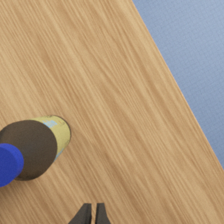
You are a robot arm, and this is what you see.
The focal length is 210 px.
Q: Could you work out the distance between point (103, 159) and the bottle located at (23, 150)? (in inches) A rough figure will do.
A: 7
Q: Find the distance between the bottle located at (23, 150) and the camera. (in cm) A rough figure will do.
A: 18
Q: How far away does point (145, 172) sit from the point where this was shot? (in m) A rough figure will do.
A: 0.34
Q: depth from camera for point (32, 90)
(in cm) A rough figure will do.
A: 33
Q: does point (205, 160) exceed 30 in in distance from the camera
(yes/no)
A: no
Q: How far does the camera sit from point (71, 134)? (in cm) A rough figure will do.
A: 33
